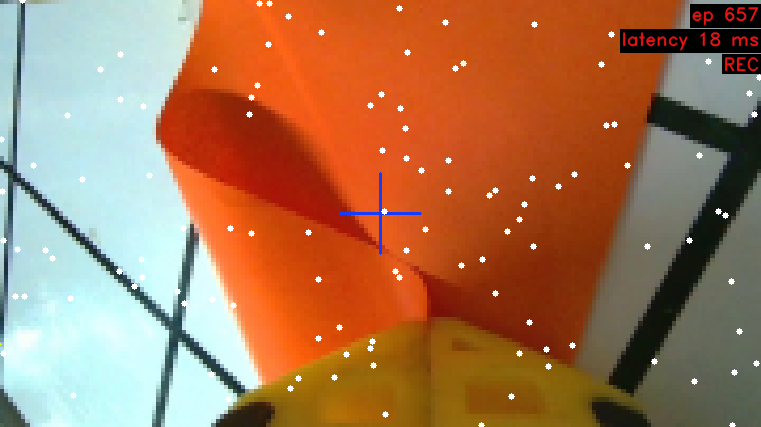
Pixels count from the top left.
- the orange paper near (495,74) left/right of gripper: right
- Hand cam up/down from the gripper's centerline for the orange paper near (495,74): up
